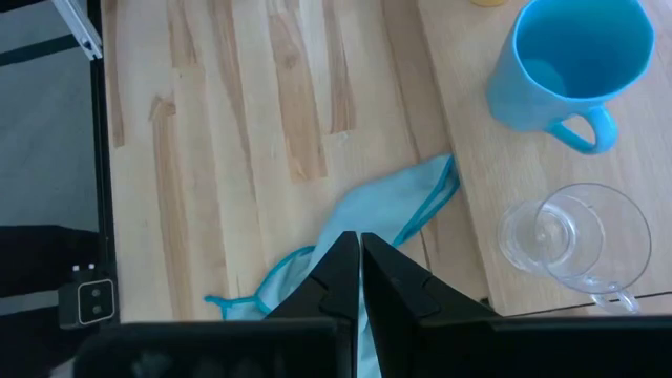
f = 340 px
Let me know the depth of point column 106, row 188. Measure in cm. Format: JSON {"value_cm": 42.9}
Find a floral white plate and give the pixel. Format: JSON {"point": null}
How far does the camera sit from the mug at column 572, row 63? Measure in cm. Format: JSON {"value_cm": 28.3}
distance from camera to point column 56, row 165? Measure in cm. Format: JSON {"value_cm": 135.5}
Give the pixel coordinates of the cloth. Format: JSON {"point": [360, 211]}
